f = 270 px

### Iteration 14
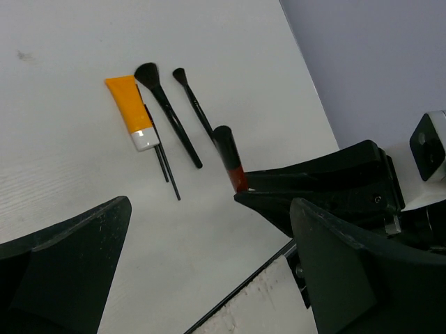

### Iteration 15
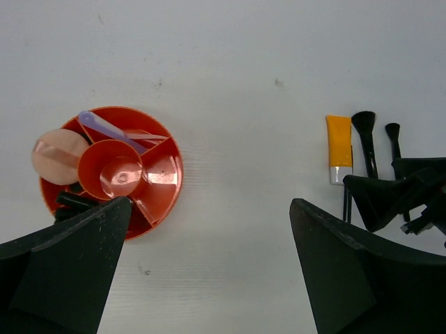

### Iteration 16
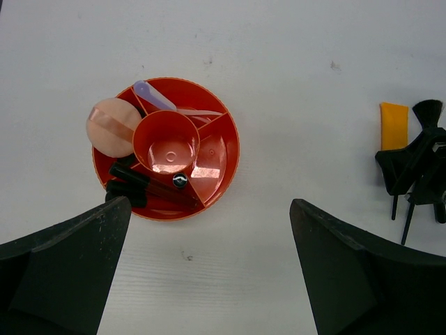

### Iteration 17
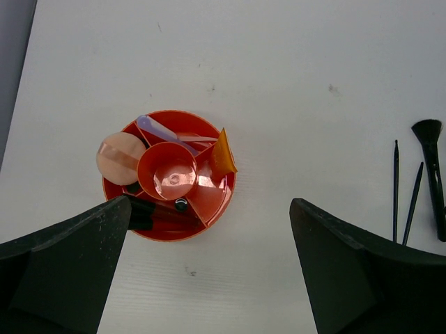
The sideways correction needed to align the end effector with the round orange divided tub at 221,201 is 0.7 cm right.
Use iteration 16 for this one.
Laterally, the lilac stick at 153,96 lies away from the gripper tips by 6.5 cm left.
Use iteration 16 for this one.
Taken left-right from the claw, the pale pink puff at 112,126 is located 9.9 cm left.
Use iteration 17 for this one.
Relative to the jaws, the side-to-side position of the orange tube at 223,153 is 0.8 cm right.
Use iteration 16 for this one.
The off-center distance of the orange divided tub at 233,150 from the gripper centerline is 2.0 cm right.
